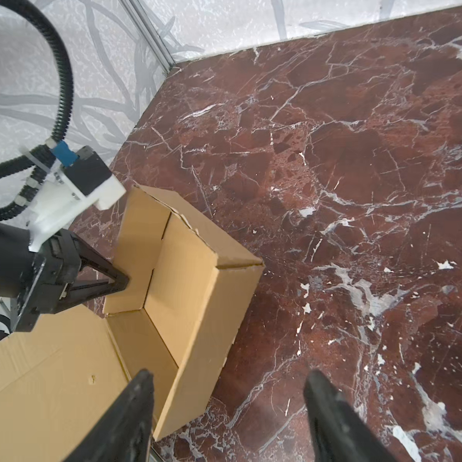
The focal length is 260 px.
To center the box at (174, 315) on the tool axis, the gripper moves 5.7 cm to the left and 13.1 cm down.
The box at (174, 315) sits 22.3 cm from the gripper's fingertips.
